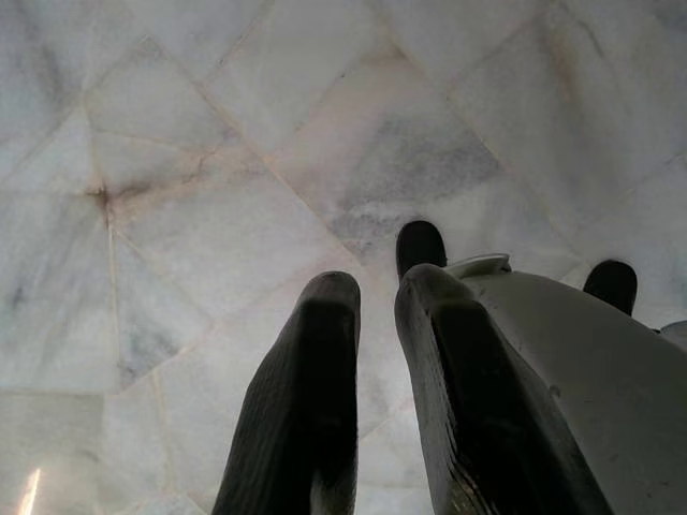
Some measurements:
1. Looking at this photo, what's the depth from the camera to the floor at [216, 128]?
671 millimeters
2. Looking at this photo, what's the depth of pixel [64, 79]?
694 millimeters
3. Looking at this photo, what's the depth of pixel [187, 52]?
676 millimeters
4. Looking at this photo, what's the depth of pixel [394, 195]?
661 millimeters
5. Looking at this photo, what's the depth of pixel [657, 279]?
654 millimeters
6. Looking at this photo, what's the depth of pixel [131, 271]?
702 millimeters
